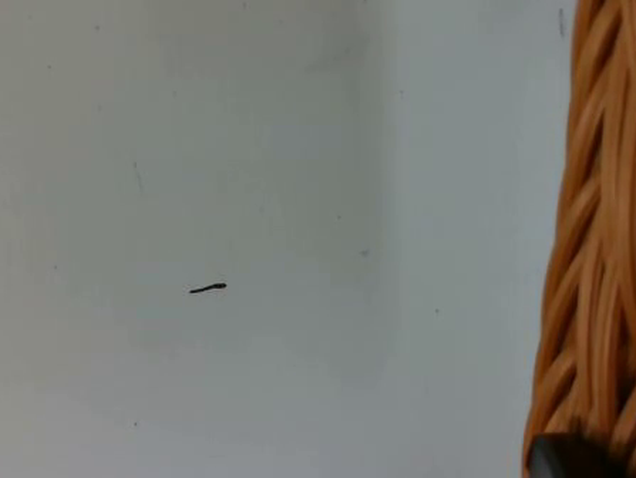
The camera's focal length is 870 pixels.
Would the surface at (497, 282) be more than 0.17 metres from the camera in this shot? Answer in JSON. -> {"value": true}
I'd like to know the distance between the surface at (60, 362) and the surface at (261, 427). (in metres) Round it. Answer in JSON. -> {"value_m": 0.09}
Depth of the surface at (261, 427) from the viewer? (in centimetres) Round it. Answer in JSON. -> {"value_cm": 35}
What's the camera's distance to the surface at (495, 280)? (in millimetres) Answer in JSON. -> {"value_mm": 386}
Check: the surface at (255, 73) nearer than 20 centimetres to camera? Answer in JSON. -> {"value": false}
